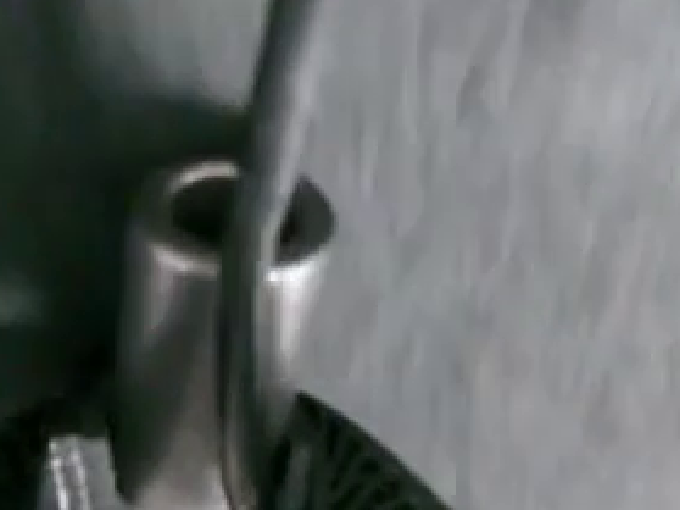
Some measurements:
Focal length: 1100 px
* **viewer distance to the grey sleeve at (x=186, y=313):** 108 millimetres
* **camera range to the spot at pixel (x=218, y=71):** 116 millimetres
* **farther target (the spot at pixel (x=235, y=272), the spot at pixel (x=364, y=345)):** the spot at pixel (x=364, y=345)
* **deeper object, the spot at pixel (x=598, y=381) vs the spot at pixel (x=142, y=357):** the spot at pixel (x=598, y=381)
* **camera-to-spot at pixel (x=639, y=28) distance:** 117 millimetres
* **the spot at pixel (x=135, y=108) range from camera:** 117 millimetres
